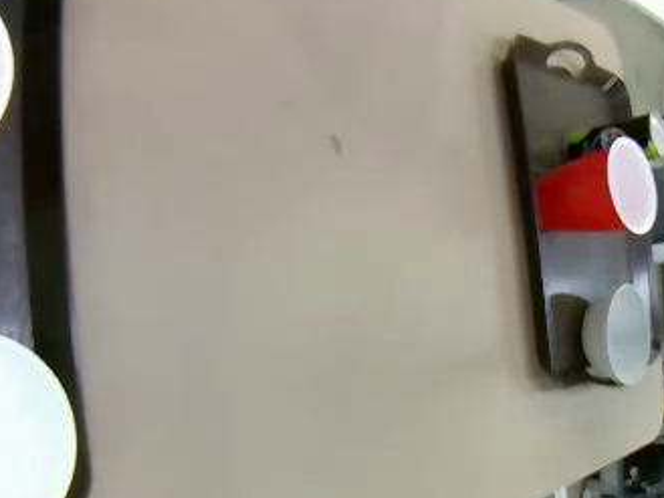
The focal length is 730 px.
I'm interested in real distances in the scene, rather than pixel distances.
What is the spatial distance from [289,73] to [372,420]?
0.318m

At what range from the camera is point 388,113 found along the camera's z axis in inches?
27.97

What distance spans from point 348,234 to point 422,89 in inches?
8.16

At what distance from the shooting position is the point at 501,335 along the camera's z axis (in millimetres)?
831

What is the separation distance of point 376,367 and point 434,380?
9.8 cm

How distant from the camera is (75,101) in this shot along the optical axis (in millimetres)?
459

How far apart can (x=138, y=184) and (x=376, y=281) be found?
0.265 metres

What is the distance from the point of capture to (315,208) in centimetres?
62.5

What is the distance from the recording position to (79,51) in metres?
0.463

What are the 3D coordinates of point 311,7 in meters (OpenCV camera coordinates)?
(-0.019, -0.221, 0.644)

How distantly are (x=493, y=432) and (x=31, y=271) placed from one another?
1.893 ft

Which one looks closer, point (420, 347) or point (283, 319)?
point (283, 319)

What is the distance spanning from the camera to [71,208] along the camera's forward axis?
1.479ft

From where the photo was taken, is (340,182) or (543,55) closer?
(340,182)

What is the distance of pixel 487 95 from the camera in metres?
0.863

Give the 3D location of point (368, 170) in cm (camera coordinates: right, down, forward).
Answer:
(3.4, -7.4, 68.4)

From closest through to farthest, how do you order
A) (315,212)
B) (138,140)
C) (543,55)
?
1. (138,140)
2. (315,212)
3. (543,55)

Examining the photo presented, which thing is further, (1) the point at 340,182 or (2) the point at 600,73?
(2) the point at 600,73

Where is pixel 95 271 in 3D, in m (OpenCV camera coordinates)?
(-0.153, 0.012, 0.458)

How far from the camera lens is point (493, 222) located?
2.763ft

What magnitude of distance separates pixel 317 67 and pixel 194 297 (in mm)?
249

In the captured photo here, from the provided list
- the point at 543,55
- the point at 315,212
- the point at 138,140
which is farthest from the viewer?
the point at 543,55

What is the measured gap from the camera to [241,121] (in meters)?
0.567
